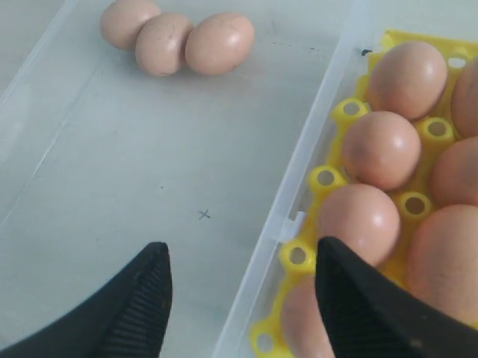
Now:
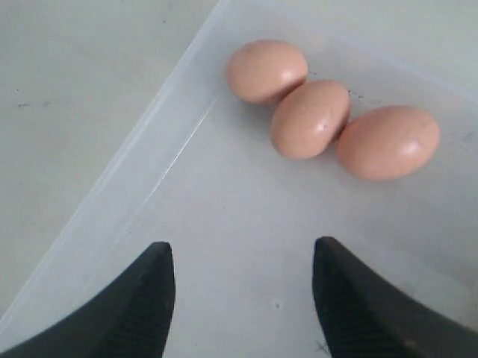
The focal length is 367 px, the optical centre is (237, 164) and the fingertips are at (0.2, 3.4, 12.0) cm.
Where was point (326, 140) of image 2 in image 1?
[176, 51]
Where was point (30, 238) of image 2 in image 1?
out of view
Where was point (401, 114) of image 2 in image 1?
[223, 14]
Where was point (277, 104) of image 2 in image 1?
[137, 36]
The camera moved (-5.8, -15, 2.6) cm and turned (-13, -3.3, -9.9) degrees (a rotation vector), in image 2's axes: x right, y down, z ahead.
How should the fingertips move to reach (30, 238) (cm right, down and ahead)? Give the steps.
Same point in image 1: out of view, so can't triangulate
Depth by eye ≈ 31.4 cm
Right of the camera ≈ -17.5 cm
Down from the camera ≈ 6.3 cm
From the fingertips = (right, down, depth) - fingertips = (-17.5, 6.3, 31.4) - (0.2, 3.4, 12.0) = (-17.7, 2.9, 19.4) cm
Between the fingers? no
